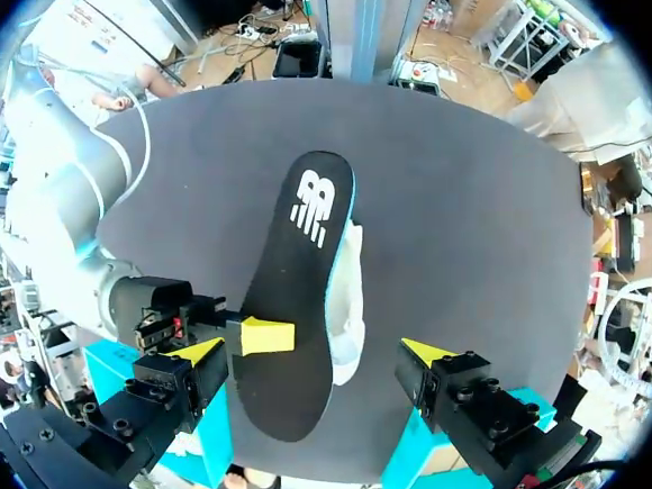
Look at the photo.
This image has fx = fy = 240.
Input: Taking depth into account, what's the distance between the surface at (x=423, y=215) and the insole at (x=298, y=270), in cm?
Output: 31
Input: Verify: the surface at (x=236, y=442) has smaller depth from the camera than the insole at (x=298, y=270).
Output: no
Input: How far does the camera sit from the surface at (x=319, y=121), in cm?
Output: 41
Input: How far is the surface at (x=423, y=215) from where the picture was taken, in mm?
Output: 401
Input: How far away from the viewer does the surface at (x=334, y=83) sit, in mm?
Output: 409
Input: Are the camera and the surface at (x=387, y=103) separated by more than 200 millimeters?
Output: yes
